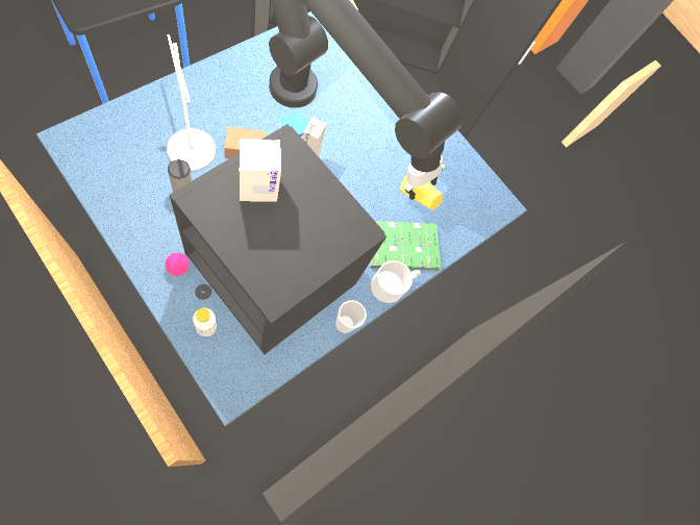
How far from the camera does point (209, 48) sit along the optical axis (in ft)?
8.068

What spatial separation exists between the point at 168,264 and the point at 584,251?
6.336ft

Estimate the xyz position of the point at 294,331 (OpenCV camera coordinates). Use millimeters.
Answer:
(-138, 171, 1294)

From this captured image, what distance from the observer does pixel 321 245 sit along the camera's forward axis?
104.9 cm

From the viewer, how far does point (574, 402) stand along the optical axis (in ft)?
7.174

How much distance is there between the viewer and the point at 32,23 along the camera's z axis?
2.326m

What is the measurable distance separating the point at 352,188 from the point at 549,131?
1.609m

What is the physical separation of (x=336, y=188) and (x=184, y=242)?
1.282 ft

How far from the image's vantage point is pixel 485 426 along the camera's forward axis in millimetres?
2081

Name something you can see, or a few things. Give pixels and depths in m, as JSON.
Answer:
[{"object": "mug", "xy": [393, 281], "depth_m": 1.389}, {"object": "box", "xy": [259, 170], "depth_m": 0.943}, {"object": "book", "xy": [408, 246], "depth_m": 1.414}, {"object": "cup", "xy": [350, 316], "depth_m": 1.323}]

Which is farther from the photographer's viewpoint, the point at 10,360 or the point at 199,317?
the point at 10,360

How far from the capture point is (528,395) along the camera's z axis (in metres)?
2.160

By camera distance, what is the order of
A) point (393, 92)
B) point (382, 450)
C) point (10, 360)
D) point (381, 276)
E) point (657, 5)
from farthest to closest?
point (657, 5) > point (10, 360) > point (381, 276) > point (393, 92) > point (382, 450)

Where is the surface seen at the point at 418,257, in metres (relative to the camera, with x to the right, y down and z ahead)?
(0.180, -0.012, 1.407)

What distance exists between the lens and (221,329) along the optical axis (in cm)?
126.3

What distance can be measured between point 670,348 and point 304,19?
208.1cm

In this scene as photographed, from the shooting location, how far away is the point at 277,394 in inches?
77.54

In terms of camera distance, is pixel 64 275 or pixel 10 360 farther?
pixel 10 360
